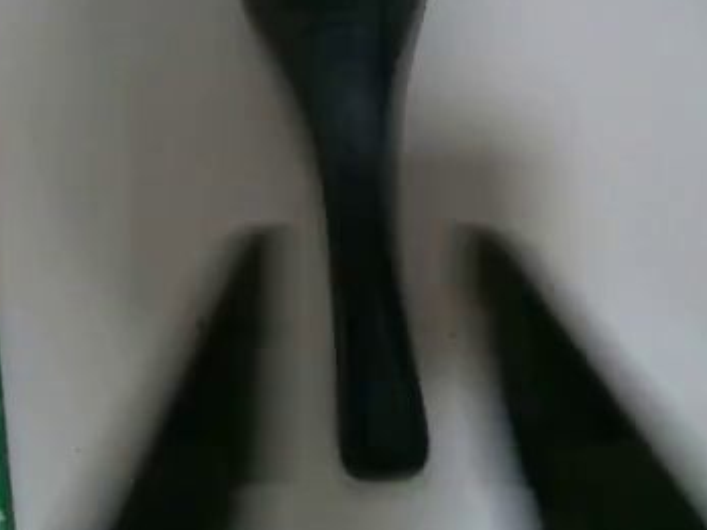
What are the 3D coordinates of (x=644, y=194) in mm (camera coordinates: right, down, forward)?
(74, -18, 173)

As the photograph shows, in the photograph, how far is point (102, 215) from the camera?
17.9 centimetres

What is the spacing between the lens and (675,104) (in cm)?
17.0

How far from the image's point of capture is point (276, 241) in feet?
0.573

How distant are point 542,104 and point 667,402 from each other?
0.084 m

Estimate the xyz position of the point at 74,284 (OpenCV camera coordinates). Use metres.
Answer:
(-0.077, 0.005, 0.180)

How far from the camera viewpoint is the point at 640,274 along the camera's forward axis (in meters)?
0.175

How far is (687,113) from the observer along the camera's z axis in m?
0.170

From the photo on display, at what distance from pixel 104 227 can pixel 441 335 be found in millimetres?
95

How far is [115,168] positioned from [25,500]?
9.7 centimetres

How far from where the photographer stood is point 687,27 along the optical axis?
0.167 meters

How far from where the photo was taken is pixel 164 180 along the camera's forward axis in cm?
17.7

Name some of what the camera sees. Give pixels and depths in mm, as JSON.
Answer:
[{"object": "black spoon", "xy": [343, 15], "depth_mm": 142}]

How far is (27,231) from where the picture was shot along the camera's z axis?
0.179 metres
